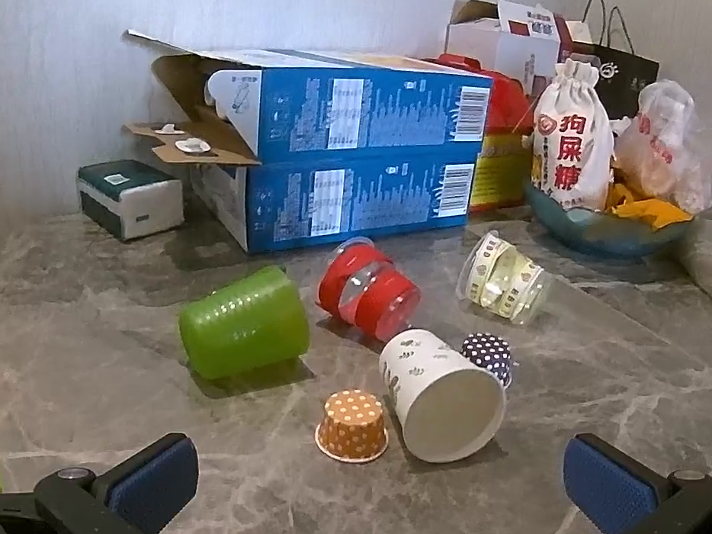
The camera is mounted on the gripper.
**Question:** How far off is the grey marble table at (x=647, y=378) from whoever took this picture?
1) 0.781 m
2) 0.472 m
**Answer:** 2) 0.472 m

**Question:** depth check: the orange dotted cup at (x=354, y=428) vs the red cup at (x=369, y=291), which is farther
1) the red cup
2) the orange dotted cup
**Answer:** 1) the red cup

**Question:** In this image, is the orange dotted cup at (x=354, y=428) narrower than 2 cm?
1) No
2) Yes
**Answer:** 1) No

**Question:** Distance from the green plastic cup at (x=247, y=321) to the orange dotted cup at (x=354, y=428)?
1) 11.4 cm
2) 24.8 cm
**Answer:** 1) 11.4 cm

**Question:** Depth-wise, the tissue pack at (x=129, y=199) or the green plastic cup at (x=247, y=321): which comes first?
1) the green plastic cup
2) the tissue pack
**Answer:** 1) the green plastic cup

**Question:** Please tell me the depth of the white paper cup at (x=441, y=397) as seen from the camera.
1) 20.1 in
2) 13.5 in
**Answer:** 2) 13.5 in

